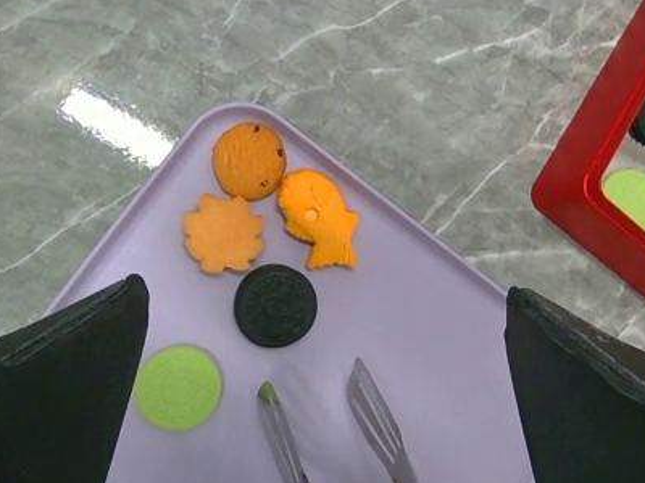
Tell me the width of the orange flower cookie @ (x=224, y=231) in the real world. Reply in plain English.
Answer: For the orange flower cookie @ (x=224, y=231), the width is 3.9 centimeters.
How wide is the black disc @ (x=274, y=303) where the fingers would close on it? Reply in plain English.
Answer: The black disc @ (x=274, y=303) is approximately 4.5 centimeters in width.
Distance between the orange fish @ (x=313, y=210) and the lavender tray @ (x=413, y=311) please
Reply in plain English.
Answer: The distance of the orange fish @ (x=313, y=210) from the lavender tray @ (x=413, y=311) is about 8.9 centimeters.
